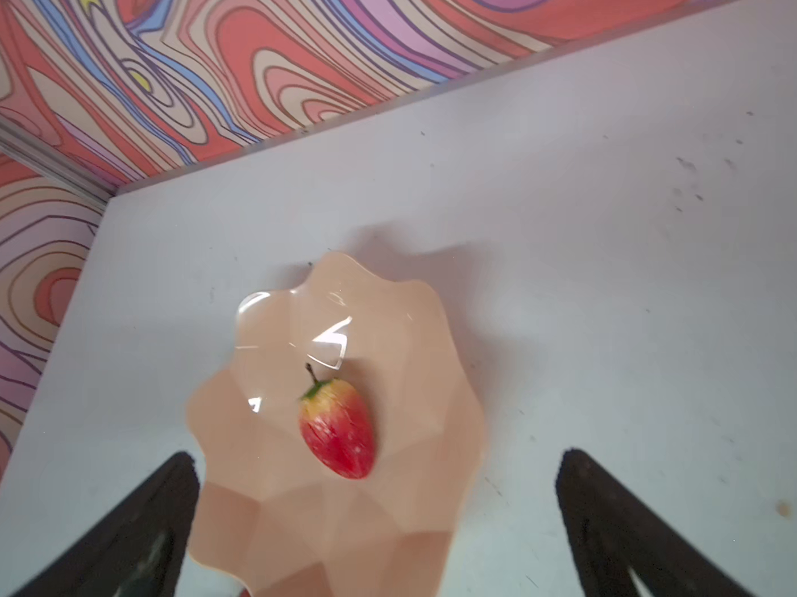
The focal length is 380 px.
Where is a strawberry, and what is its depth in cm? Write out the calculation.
Position in the image: (334, 420)
Edges: (300, 428), (368, 413)
Apparent size = √((368 − 300)² + (428 − 413)²) = 70 px
True size ≈ 5.4 cm
Depth = focal length × true size ÷ apparent size = 380 × 5.4 ÷ 70 = 29.3 cm
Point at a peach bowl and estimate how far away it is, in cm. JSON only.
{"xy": [304, 531], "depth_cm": 29.7}
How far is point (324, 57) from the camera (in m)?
0.474
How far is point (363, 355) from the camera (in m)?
0.346
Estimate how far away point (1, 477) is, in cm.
55.7
